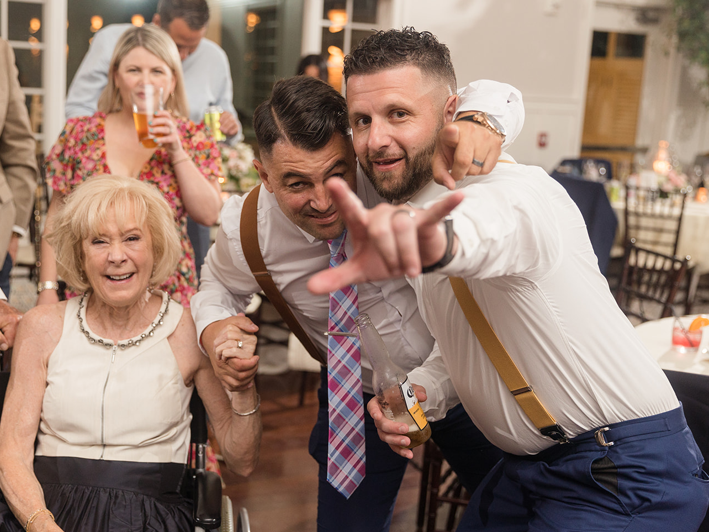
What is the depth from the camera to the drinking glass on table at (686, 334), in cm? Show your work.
Edges: (679, 317), (680, 352)
Physical size across the view: about 11.5 cm
Size in the image = sqrt((680 - 679)^2 + (352 - 317)^2) = 35 px
Focal length: about 730 px
Distance = focal length * physical size / size in the image = 730 * 11.5 / 35 = 239.9 cm
